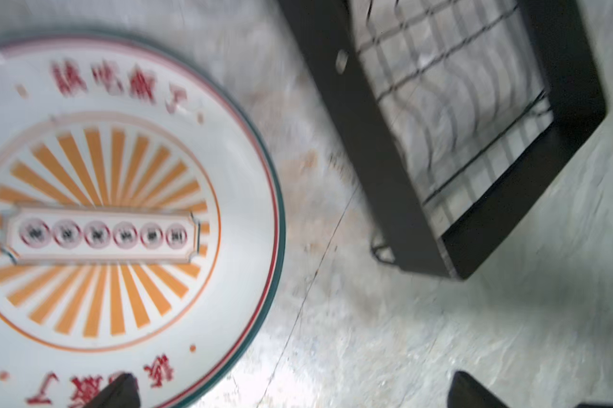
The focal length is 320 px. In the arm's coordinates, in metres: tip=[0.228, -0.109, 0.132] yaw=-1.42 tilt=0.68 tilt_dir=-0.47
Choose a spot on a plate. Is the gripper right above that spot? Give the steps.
Plate: at (62, 240)
Going straight down, the gripper lands at: (208, 300)
Offset right in the image ≈ -0.079 m
Offset up in the image ≈ 0.037 m
Image right, in the arm's axes = (cos(yaw), sin(yaw)) = (cos(-1.42), sin(-1.42)) = (0.150, -0.989)
Image up, in the arm's axes = (-sin(yaw), cos(yaw)) = (0.989, 0.150)
Move = offset right × image right + offset up × image up = -0.079 × (0.150, -0.989) + 0.037 × (0.989, 0.150) = (0.025, 0.084) m
New position = tip + move = (0.228, -0.109) + (0.025, 0.084) = (0.253, -0.025) m
Distance to move = √(0.025² + 0.084²) = 0.088 m
Lined up (within 0.02 m)? 0.088 ≥ 0.02, so no
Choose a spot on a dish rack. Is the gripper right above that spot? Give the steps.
Dish rack: at (428, 0)
Going straight down, the gripper lands at: (208, 300)
Offset right in the image ≈ 0.184 m
Offset up in the image ≈ 0.231 m
Image right, in the arm's axes = (cos(yaw), sin(yaw)) = (cos(-1.42), sin(-1.42)) = (0.150, -0.989)
Image up, in the arm's axes = (-sin(yaw), cos(yaw)) = (0.989, 0.150)
Move = offset right × image right + offset up × image up = 0.184 × (0.150, -0.989) + 0.231 × (0.989, 0.150) = (0.256, -0.147) m
New position = tip + move = (0.228, -0.109) + (0.256, -0.147) = (0.484, -0.256) m
Distance to move = √(0.256² + (-0.147)²) = 0.295 m
Lined up (within 0.02 m)? 0.295 ≥ 0.02, so no
